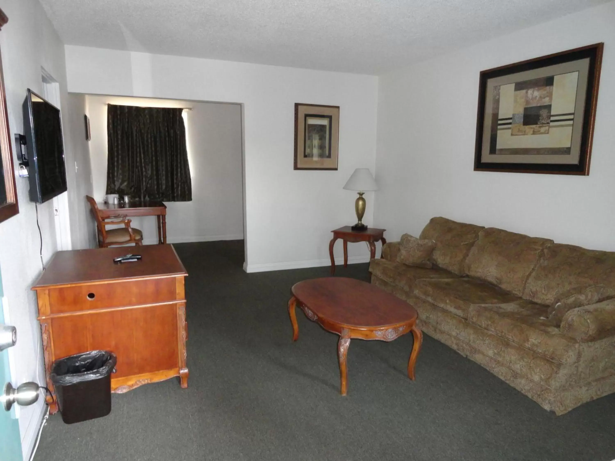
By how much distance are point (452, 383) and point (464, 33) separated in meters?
2.76

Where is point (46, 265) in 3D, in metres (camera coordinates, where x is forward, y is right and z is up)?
(2.43, -1.58, -0.21)

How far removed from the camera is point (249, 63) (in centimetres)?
448

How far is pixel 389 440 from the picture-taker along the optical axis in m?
2.01

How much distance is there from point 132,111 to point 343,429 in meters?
5.43

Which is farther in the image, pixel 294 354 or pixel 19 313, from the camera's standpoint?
pixel 294 354

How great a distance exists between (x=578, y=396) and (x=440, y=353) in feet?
2.87

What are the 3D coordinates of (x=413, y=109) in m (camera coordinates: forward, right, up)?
(4.48, 1.18, 1.35)

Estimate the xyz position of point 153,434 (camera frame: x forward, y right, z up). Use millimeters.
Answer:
(2035, -780, -1033)

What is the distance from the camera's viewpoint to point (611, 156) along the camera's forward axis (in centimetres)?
268

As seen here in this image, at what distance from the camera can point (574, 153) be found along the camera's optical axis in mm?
2887

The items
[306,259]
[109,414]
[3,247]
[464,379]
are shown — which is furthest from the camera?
[306,259]

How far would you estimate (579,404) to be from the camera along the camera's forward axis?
226 cm

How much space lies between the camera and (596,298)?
7.54 ft

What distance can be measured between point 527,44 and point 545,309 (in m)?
2.09

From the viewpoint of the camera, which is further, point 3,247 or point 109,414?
point 109,414

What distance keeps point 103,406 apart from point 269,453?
0.94 m

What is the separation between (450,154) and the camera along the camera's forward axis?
3998 millimetres

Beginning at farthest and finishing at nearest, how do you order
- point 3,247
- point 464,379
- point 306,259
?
point 306,259 → point 464,379 → point 3,247

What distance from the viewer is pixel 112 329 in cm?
223

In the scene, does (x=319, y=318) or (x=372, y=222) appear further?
(x=372, y=222)

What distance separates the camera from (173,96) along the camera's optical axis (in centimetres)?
427

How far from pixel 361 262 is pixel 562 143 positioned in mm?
2922
